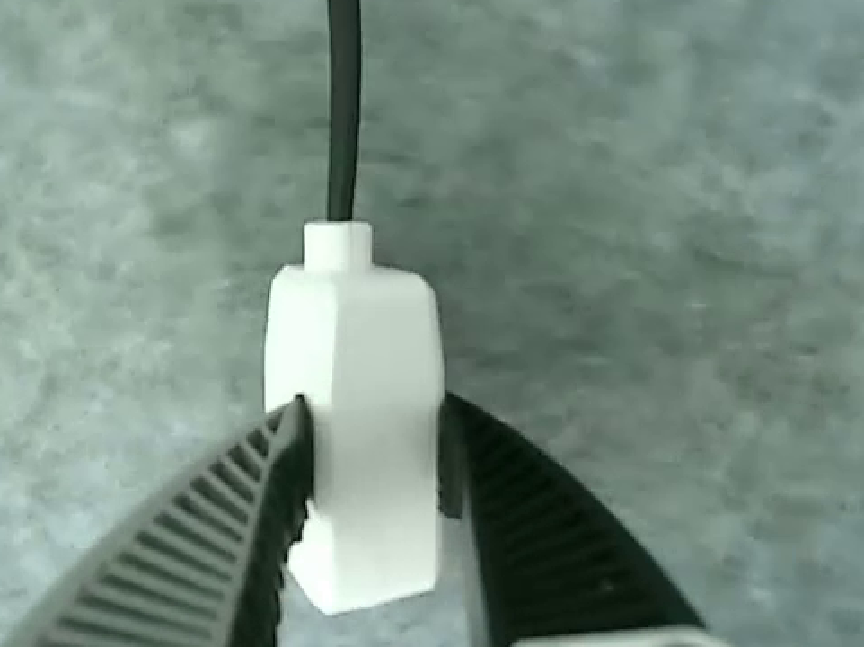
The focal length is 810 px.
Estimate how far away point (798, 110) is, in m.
0.125
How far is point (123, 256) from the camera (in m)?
0.144
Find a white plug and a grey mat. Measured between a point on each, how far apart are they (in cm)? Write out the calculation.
White plug: pixel (356, 333), depth ~ 11.7 cm
Grey mat: pixel (742, 128), depth ~ 12.6 cm
Difference in the image plane ~ 6.7 cm
Depth difference = 12.6 - 11.7 = 0.9 cm
Total distance = sqrt(difference in the image plane**2 + depth difference**2) = sqrt(6.7**2 + 0.9**2) = 6.8 cm
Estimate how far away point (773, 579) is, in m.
0.135
